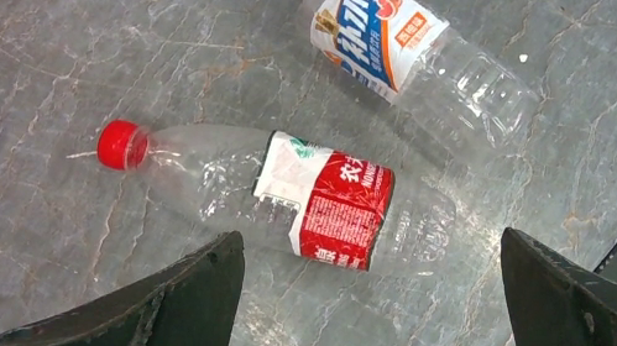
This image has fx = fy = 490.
After turning the picture upside down, would the bottle located at 301,198 end up nearer the bottom edge than the red cap located at 121,146? Answer in JSON. -> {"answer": "no"}
Which would need the larger protective sleeve, the red cap located at 121,146 or the bottle located at 301,198? Answer in JSON. -> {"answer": "the bottle"}
If held right in front of the wrist camera, which would block more of the view, the bottle located at 301,198 or the red cap located at 121,146? Answer in JSON. -> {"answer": "the bottle"}
To wedge a folded napkin into the gap between the bottle located at 301,198 and the red cap located at 121,146, which side of the red cap located at 121,146 should it go against, from the camera's view: right or left? Answer in JSON. -> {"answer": "right"}
From the camera's view, which of the two is not the leftmost: the red cap located at 121,146 or the bottle located at 301,198? Answer in JSON. -> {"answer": "the bottle"}
